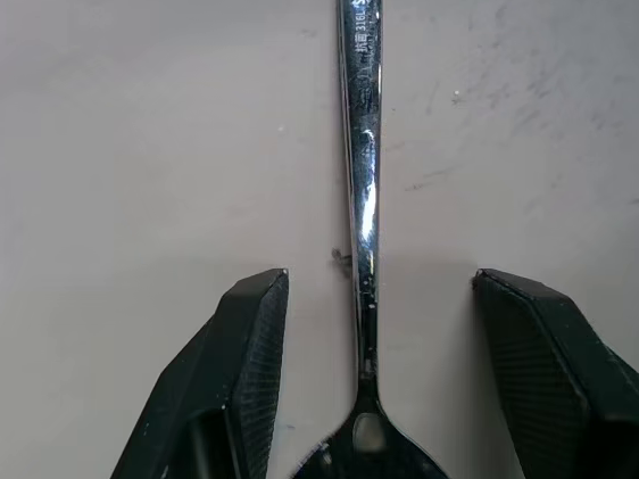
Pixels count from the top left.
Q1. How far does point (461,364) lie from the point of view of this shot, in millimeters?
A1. 95 millimeters.

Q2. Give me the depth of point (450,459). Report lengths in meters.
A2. 0.090 meters.

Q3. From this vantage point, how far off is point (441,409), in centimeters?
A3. 9.3 centimeters.

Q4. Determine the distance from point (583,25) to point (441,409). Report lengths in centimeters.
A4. 9.5 centimeters.

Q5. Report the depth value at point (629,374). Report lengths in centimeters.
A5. 6.1 centimeters.

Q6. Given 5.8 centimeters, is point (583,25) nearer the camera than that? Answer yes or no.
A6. No.

